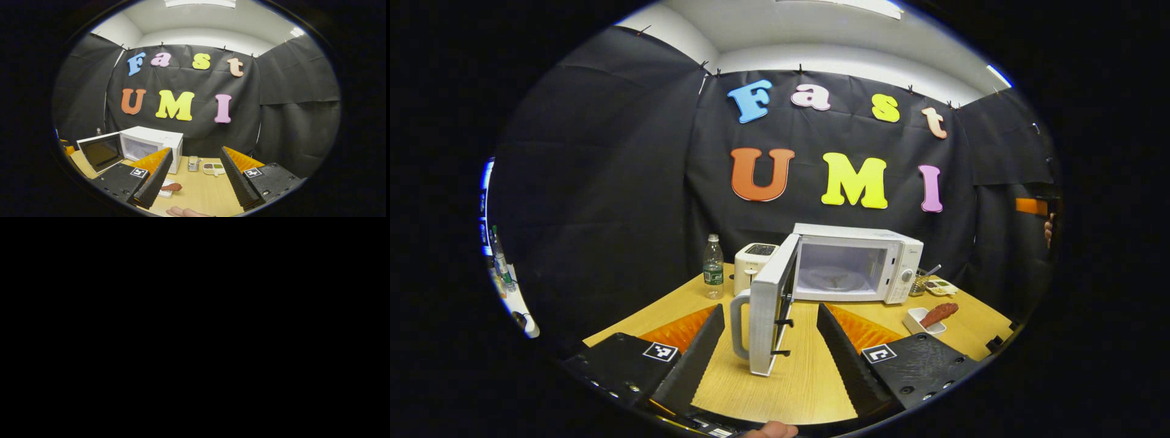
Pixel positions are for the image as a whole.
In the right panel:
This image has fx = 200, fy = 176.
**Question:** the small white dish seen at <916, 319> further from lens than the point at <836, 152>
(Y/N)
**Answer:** N.

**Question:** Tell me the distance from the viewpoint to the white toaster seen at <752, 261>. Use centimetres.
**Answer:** 51.7

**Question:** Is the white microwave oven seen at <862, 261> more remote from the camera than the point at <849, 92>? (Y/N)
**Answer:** N.

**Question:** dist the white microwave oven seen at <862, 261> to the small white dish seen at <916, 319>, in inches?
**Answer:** 12.7

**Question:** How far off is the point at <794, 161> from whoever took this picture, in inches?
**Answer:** 34.9

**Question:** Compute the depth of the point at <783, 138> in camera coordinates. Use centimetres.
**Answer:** 88.2

